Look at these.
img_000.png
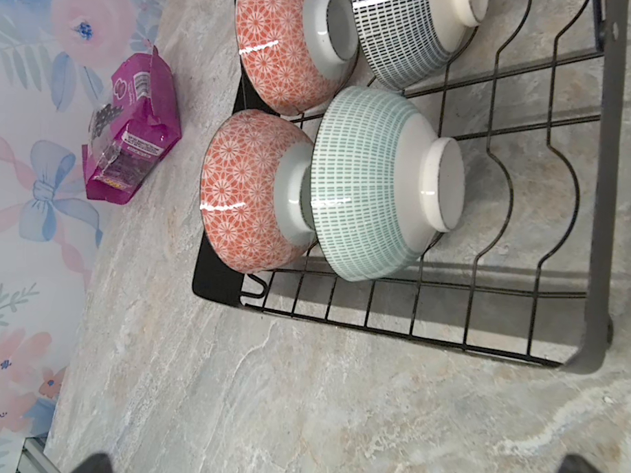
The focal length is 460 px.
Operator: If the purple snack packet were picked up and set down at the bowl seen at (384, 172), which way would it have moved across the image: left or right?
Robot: right
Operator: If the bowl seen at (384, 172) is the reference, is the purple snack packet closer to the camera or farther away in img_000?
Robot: farther
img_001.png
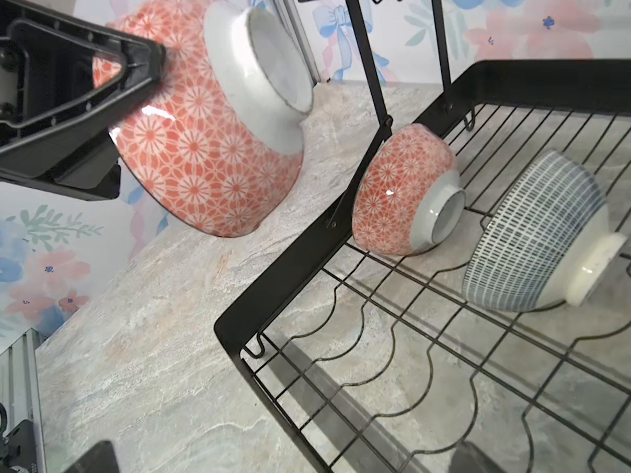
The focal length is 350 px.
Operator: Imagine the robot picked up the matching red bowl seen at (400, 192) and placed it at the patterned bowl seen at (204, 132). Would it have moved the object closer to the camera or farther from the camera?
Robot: closer
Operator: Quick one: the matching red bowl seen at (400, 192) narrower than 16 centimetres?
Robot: yes
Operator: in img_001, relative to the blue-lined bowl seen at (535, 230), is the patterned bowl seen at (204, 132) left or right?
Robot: left
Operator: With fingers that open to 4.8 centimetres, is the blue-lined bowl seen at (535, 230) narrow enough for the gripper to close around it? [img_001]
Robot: no
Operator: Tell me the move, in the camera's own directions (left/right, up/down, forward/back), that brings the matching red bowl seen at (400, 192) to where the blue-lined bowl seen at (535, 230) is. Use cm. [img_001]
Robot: right: 6.1 centimetres, then down: 3.4 centimetres, then back: 6.9 centimetres
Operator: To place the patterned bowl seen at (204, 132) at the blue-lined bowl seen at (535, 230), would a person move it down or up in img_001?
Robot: down
